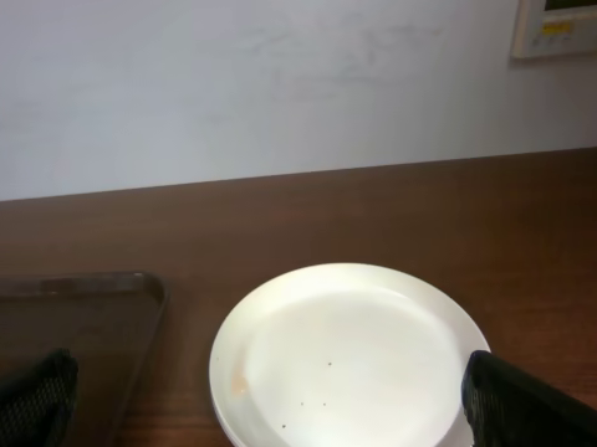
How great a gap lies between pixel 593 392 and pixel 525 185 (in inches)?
13.03

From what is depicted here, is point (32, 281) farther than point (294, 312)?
Yes

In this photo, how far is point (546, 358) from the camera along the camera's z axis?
0.30 meters

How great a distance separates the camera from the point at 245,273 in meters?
0.41

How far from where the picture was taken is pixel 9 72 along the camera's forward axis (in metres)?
0.52

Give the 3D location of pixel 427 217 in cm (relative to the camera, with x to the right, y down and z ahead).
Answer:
(15.1, -0.7, 48.9)

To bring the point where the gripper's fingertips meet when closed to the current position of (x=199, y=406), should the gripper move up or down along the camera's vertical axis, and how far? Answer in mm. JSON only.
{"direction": "down", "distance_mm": 94}

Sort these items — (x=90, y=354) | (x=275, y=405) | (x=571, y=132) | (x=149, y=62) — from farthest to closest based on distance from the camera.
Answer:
(x=571, y=132)
(x=149, y=62)
(x=90, y=354)
(x=275, y=405)

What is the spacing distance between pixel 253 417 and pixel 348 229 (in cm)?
26.5

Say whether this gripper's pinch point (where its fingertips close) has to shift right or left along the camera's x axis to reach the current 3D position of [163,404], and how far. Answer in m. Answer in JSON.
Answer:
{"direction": "left", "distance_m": 0.089}

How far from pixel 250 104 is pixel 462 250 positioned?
340mm

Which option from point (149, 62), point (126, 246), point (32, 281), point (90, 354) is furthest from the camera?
point (149, 62)

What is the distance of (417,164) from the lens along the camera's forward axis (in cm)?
63.0

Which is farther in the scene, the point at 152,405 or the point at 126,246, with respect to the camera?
the point at 126,246

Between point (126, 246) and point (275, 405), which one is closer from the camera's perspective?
point (275, 405)

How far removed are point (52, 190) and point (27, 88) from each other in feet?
0.52

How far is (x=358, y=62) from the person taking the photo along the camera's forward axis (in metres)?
0.56

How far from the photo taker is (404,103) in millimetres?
590

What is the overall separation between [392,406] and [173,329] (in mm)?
190

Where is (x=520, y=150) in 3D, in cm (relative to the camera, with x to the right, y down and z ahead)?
(33.8, -11.2, 64.2)

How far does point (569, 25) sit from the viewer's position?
0.55m

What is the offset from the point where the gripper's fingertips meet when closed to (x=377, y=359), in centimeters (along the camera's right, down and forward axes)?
(6.4, 6.4, 20.1)

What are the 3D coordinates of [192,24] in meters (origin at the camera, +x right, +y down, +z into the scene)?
(-0.139, -0.261, 0.514)

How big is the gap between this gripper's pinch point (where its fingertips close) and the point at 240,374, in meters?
0.21

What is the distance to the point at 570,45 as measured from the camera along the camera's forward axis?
559 millimetres

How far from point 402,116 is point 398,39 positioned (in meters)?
0.11

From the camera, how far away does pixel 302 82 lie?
1.851 feet
